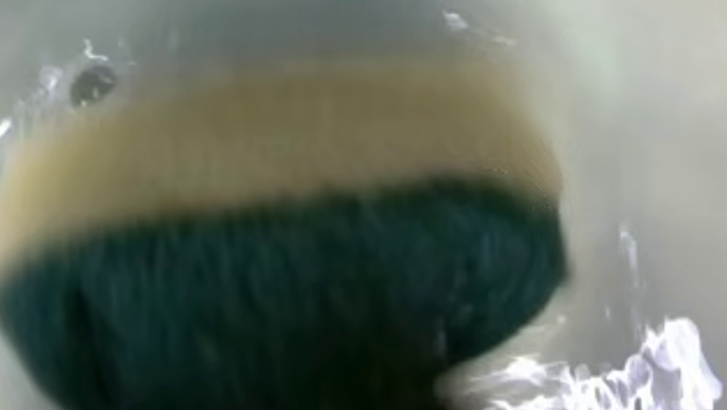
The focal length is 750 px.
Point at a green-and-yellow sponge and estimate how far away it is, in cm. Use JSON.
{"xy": [276, 230], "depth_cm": 7.8}
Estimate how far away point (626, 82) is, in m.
0.095
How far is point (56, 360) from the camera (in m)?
0.078
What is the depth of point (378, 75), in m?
0.085
